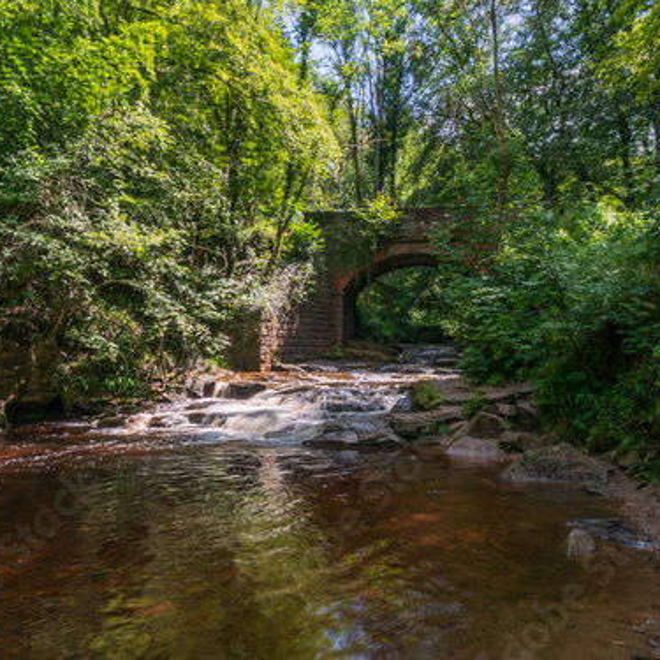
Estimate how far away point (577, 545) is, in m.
2.527
